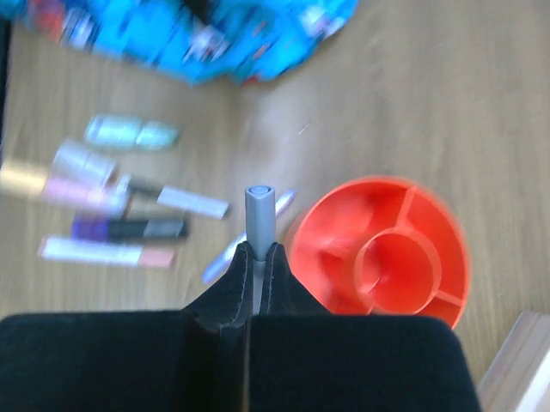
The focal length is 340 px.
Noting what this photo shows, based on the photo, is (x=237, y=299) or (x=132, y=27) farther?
(x=132, y=27)

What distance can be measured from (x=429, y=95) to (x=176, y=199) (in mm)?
314

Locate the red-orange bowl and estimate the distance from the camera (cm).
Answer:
[344,202], 32.0 cm

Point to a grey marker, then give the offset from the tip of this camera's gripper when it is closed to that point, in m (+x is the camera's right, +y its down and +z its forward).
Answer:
(259,210), offset (-0.001, -0.019, -0.017)

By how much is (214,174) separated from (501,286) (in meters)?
0.345

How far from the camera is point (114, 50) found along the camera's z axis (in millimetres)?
345

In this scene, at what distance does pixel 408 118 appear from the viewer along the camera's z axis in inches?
15.38

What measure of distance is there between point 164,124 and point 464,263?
0.313m

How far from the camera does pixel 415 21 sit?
1.339ft

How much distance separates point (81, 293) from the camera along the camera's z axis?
0.323 metres

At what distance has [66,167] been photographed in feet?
1.070

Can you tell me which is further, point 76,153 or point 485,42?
point 485,42

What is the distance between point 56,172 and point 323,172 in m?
0.274

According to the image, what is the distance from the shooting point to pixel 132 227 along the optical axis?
0.322m

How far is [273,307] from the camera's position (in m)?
0.081

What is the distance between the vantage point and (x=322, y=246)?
12.63 inches

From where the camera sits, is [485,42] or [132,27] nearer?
[132,27]

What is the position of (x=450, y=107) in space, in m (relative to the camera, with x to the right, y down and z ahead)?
(0.207, -0.120, 0.400)

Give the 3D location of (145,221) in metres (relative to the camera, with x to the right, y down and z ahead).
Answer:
(-0.127, 0.014, 0.326)
